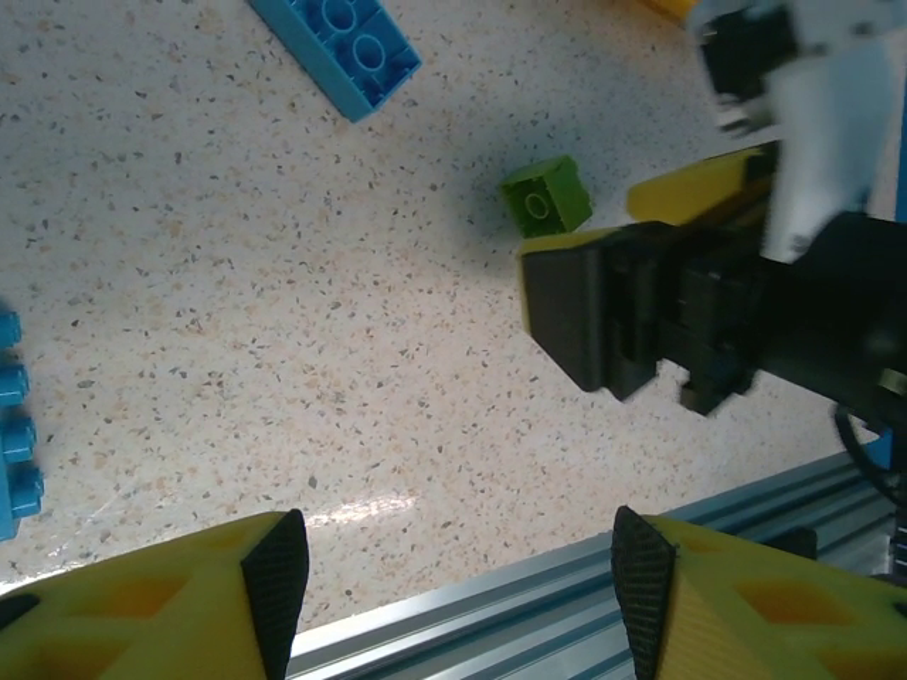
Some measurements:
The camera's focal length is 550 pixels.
The long blue lego near 347,43: still ahead of the fingertips after they advance 30cm in the direction they face?
no

Is the gripper going to be short of the blue brick near 20,478 even after moving 3cm in the direction it points?
yes

On which side, left or right, of the fingers is the long blue lego near 347,43? Reply in plain English.
Horizontally, the long blue lego near 347,43 is offset from the gripper to the left.

distance left right from fingers to the blue brick near 20,478? Reply in plain English.
The left-right offset of the blue brick near 20,478 with respect to the end effector is 12.7cm left.

